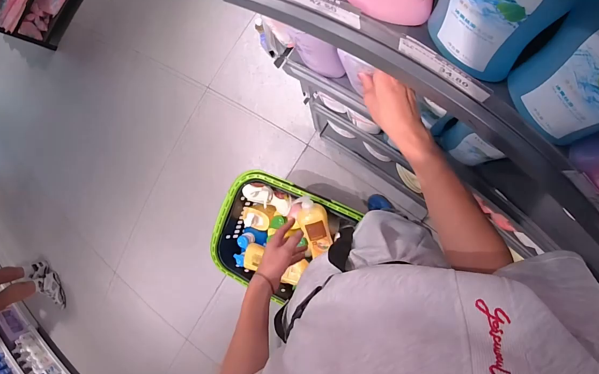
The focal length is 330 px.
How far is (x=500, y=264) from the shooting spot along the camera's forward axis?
0.337 meters

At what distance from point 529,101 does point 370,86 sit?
22.0cm

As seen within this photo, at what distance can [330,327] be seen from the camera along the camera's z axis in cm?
31.6

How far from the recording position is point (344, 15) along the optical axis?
0.308m

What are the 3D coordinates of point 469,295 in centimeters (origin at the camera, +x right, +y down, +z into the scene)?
(13.7, 8.2, 22.7)

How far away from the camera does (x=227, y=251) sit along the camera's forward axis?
3.642ft

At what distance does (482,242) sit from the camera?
0.345 meters

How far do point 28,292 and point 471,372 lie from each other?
232.1 centimetres

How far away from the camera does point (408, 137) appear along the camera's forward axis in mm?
387

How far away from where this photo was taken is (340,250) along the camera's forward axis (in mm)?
471

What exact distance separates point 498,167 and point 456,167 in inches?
3.62

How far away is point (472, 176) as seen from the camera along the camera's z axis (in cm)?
57.9

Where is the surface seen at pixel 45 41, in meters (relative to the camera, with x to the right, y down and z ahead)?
(-1.868, -1.176, 1.765)

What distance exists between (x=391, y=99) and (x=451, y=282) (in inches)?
9.30

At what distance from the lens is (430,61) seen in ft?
0.945

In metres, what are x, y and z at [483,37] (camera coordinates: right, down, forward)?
(0.150, -0.123, 0.217)
